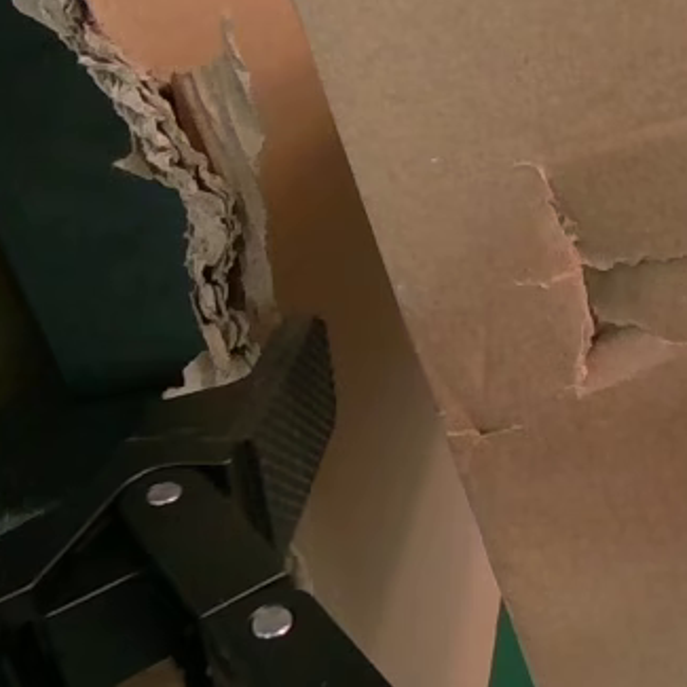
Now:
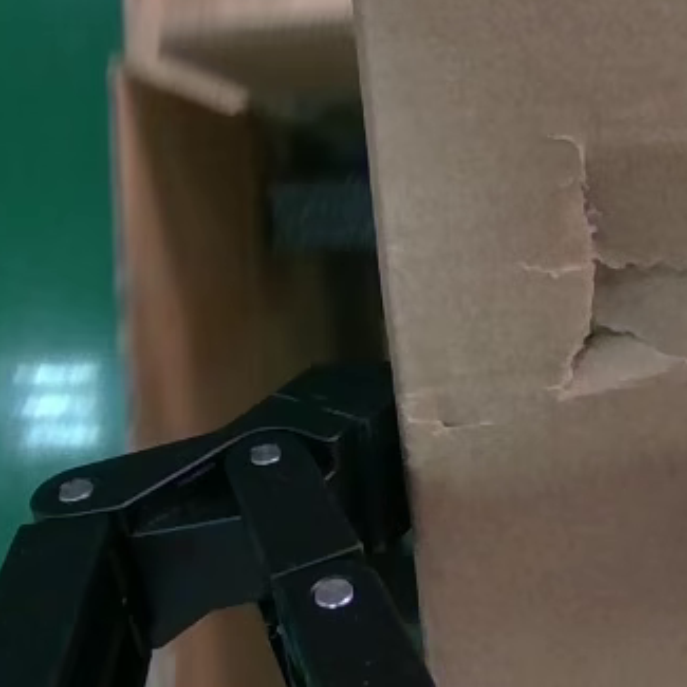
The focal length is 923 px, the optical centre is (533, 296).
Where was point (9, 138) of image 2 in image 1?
out of view
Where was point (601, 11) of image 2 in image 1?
moved
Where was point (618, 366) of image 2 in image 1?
moved
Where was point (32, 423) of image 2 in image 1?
out of view
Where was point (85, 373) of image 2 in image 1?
out of view
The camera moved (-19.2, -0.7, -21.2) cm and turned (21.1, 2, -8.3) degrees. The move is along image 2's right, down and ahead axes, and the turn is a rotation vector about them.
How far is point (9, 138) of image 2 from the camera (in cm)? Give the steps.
Same point in image 1: out of view, so can't triangulate
Estimated depth ≈ 59.7 cm
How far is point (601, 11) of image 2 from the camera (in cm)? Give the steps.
Same point in image 1: it moved, so can't triangulate
Estimated depth ≈ 11.0 cm
